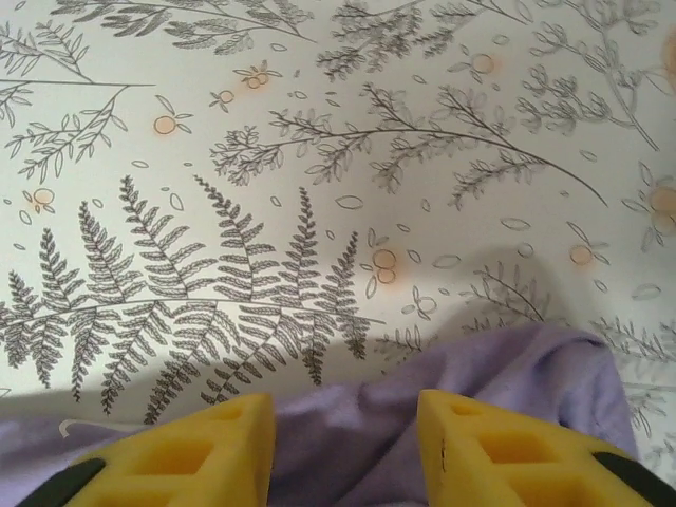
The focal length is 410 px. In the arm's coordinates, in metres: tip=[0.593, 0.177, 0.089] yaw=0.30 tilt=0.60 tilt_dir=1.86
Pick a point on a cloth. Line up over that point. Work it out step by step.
Cloth: at (345, 451)
Where the gripper would land: (343, 375)
Error right in the image ≈ 0.000 m
Error up in the image ≈ -0.022 m
Image right, in the arm's axes = (cos(yaw), sin(yaw)) = (cos(0.30), sin(0.30)) = (0.955, 0.296)
Image up, in the arm's axes = (-sin(yaw), cos(yaw)) = (-0.296, 0.955)
Move = error right × image right + error up × image up = 0.000 × (0.955, 0.296) + (-0.022) × (-0.296, 0.955) = (0.007, -0.021) m
Target = tip + move = (0.593, 0.177) + (0.007, -0.021) = (0.600, 0.156) m
Length of the move = √(0.007² + (-0.021)²) = 0.022 m
Lined up already (within 0.02 m)? 0.022 ≥ 0.02, so no
